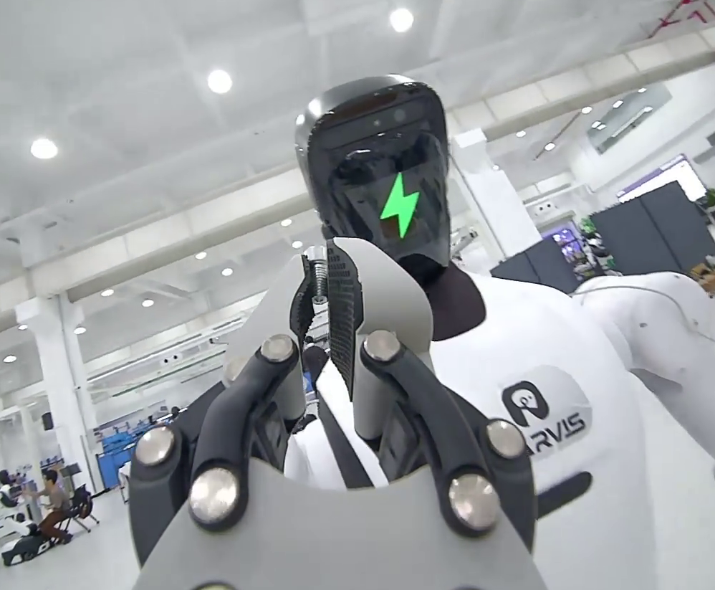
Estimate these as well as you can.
In the real scene, point column 439, row 56 and point column 30, row 583 are separated by 770 cm, point to point.
Point column 309, row 62 appears at a camera distance of 370 cm.
Of the two, point column 576, row 431 and point column 431, row 396, the one nearest the camera is point column 431, row 396.
Relative to the camera, point column 30, row 583 sits at a depth of 338 cm.
Judging by eye, point column 210, row 51 is 317 cm from the camera.
